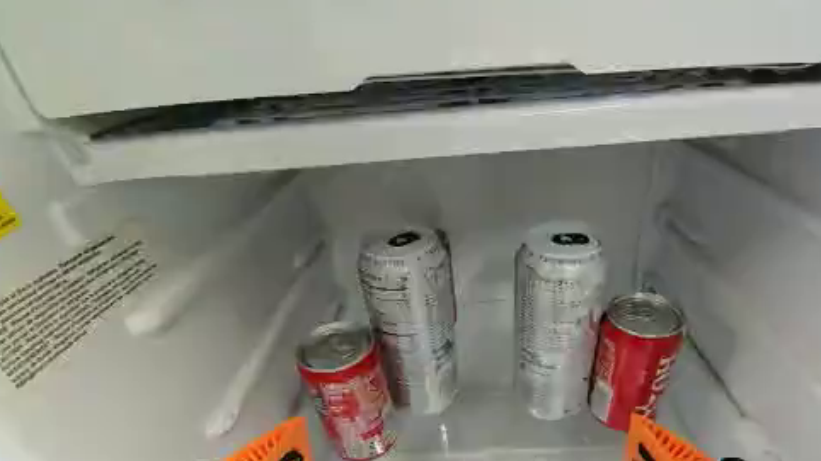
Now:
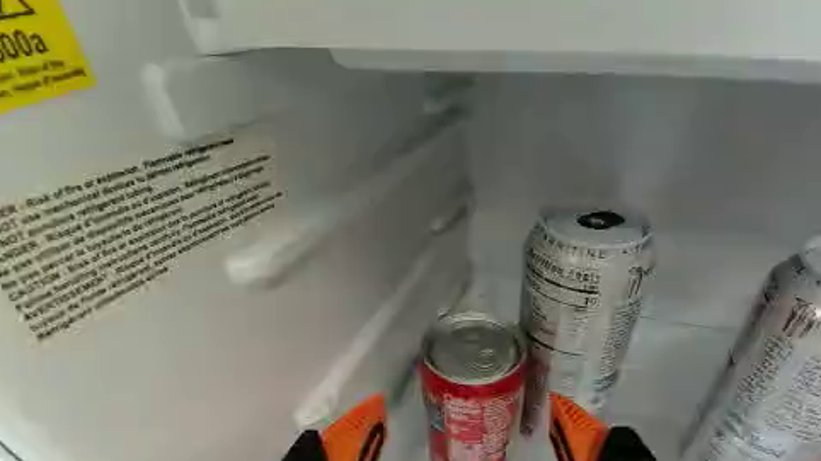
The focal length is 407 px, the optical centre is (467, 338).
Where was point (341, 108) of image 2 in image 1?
[190, 193]
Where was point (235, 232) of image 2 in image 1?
[128, 298]
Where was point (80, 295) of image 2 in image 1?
[36, 356]
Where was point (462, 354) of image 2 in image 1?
[330, 353]
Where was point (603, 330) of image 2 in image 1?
[423, 313]
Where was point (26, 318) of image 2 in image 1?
[8, 375]
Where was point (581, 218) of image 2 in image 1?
[390, 240]
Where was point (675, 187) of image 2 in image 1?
[480, 199]
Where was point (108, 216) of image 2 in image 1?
[43, 304]
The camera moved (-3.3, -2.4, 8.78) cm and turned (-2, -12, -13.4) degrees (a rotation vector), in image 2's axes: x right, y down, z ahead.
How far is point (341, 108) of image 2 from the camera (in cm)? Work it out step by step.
In image 1: (190, 193)
Lens distortion: small
With the camera's turn undone = (190, 193) rotated by (2, 12, 13.4) degrees = (334, 146)
Disparity in y = 146 − 108 = 38 px
Pixels from centre = 146 − 338 = -192 px
Depth = (focal length × move down − pixels from centre × move ahead) ÷ disparity = (407 × (-2.4) − (-192) × 8.78) ÷ 38 = (-976.8 − (-1685.76)) ÷ 38 = 708.96 ÷ 38 = 18.7 cm
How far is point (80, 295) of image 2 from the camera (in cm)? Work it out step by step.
In image 1: (36, 356)
Lens distortion: too large to triangulate
Estimated depth ≈ 10.4 cm
